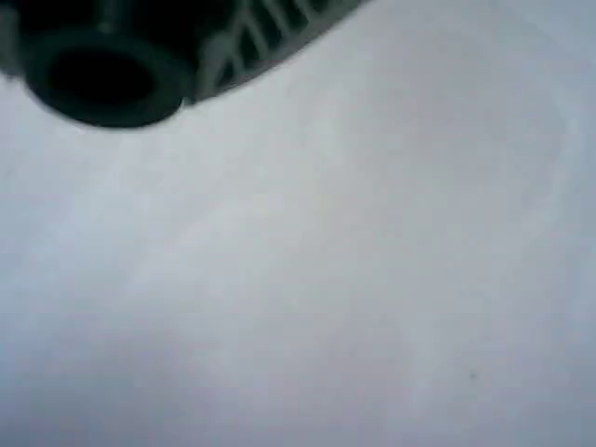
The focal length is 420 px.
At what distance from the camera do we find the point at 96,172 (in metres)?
0.18

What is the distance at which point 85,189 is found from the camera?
0.617ft

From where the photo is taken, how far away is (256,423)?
0.23m

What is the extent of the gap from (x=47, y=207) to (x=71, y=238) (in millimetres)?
17

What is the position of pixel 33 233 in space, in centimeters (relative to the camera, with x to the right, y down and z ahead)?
(-12.7, 0.4, 19.5)

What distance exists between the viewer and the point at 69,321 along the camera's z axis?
21.2 centimetres

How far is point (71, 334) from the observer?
21.5 cm

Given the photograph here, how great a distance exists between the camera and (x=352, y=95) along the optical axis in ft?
0.57

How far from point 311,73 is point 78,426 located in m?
0.23

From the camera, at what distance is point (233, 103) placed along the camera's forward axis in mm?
175

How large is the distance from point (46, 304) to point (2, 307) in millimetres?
23

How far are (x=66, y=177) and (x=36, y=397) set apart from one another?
0.13 metres

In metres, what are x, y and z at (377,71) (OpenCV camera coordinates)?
(0.028, -0.062, 0.171)

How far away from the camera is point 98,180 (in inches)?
7.35

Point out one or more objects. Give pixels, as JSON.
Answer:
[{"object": "black sleeve", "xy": [101, 83]}]
